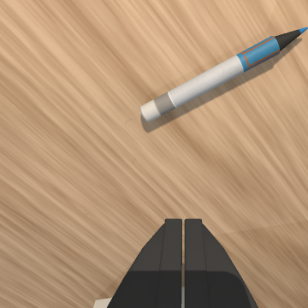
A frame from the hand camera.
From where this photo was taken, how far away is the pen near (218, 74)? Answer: 13.5 centimeters
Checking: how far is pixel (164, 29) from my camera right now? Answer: 13.8 centimeters
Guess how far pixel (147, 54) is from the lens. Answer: 14.4 centimeters
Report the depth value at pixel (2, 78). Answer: 15.6 centimeters
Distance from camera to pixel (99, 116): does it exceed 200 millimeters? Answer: no
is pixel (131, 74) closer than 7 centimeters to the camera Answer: no
